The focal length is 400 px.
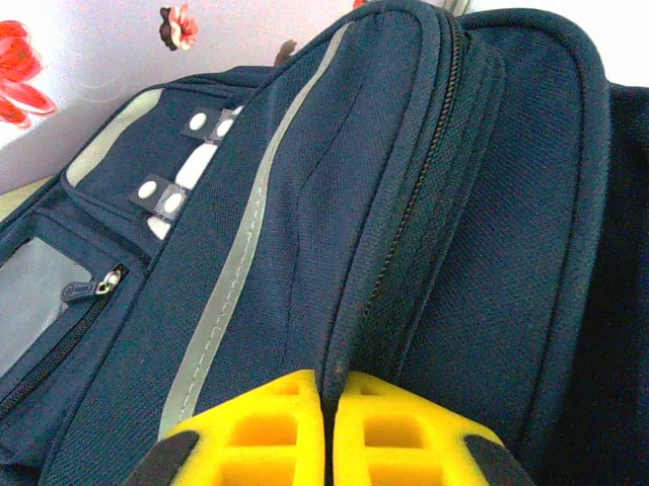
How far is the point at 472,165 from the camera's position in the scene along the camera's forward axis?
9.8 cm

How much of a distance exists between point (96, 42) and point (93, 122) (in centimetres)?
8.0

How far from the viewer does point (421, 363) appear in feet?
0.291

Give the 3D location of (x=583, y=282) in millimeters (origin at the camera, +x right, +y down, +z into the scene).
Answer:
(54, 8, 83)

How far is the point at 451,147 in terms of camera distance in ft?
0.300

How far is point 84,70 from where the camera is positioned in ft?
1.142

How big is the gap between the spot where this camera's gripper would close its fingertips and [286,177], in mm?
59

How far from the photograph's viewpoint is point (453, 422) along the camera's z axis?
0.067m

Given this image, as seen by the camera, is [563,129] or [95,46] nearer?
[563,129]

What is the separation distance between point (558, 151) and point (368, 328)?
0.211ft

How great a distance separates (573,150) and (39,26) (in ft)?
1.240

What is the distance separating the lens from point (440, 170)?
9.0 centimetres

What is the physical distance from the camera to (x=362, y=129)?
103 millimetres

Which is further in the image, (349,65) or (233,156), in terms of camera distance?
(233,156)

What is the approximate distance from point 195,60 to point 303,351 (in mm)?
401

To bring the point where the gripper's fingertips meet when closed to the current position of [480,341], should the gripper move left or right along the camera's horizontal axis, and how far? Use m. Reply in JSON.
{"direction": "right", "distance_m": 0.033}

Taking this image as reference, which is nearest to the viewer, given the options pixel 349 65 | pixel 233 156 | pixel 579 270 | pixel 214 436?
pixel 214 436

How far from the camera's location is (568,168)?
9.5 cm

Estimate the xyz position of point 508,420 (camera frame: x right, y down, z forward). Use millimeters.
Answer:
(38, 37, 81)

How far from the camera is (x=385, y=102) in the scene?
99 mm

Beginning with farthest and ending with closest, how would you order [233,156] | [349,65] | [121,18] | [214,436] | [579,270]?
[121,18], [233,156], [349,65], [579,270], [214,436]

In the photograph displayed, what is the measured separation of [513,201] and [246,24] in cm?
41.1

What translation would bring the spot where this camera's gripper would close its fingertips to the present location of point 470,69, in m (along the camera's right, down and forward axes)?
(0.035, -0.073, 0.003)

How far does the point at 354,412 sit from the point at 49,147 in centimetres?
42.7

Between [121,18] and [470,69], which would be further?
[121,18]

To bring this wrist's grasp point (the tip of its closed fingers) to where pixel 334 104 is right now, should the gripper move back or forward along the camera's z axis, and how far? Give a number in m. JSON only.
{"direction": "forward", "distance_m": 0.024}

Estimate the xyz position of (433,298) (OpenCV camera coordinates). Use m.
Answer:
(0.025, 0.013, 0.092)
